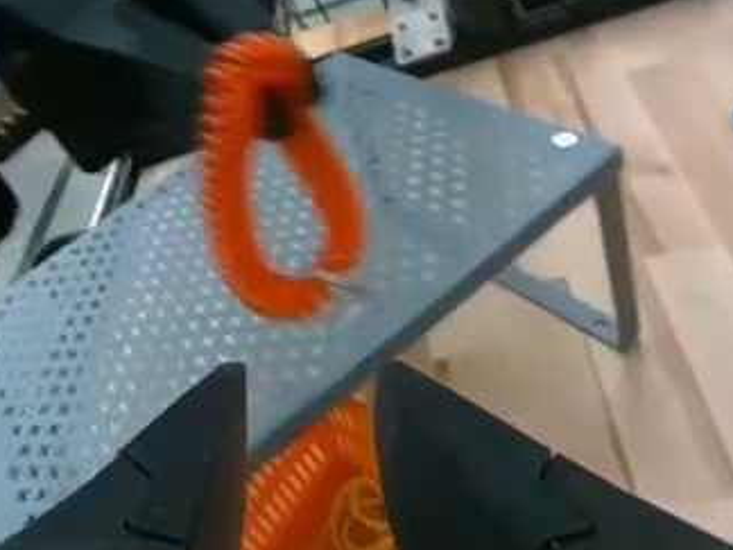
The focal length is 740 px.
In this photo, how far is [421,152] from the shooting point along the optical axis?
37.1 cm

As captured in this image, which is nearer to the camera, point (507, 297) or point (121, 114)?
point (121, 114)

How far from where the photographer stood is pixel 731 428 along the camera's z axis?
37.5 cm

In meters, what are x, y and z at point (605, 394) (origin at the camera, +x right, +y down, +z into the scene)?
(0.121, 0.062, 0.406)

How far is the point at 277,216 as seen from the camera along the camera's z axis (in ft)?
1.235

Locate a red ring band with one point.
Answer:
(274, 175)

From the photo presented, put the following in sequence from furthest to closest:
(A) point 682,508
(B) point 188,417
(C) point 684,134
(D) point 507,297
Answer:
(C) point 684,134 > (D) point 507,297 > (A) point 682,508 > (B) point 188,417

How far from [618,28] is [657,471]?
39.2 cm

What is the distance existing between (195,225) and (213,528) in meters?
0.335

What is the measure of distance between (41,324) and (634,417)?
0.308m

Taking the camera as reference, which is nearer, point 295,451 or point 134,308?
point 134,308

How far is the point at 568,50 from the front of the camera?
624 mm

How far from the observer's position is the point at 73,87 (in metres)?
0.168

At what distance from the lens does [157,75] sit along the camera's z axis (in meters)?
0.147

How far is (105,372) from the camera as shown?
0.331 m

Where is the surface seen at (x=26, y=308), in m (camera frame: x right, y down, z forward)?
(-0.190, 0.019, 0.384)

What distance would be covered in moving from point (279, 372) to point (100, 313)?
0.392 ft

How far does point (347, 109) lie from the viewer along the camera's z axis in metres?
0.418
